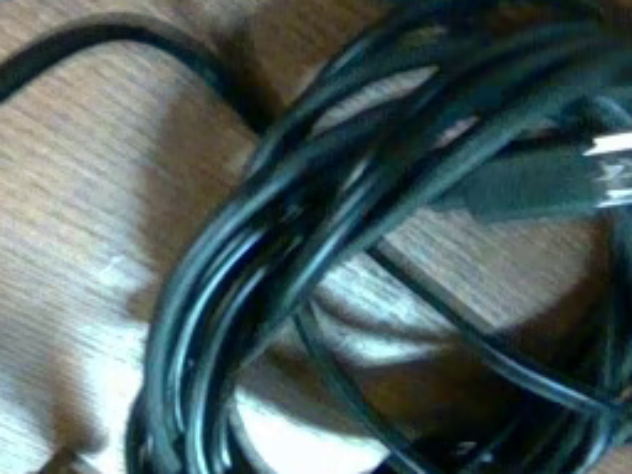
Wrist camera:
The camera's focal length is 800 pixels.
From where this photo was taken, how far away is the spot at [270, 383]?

14.6 centimetres

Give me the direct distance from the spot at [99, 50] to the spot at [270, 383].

6.9 centimetres

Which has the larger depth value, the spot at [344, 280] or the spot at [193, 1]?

the spot at [344, 280]

